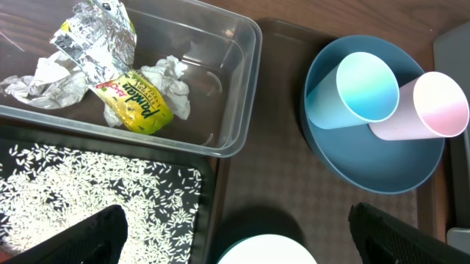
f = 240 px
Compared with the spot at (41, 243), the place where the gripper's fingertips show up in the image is higher.
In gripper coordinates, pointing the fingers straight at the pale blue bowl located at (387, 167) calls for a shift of 20.2 cm to the right and 11.0 cm down.
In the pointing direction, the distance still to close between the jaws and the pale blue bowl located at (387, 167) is 19.4 cm.
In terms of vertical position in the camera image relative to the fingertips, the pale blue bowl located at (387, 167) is further up.
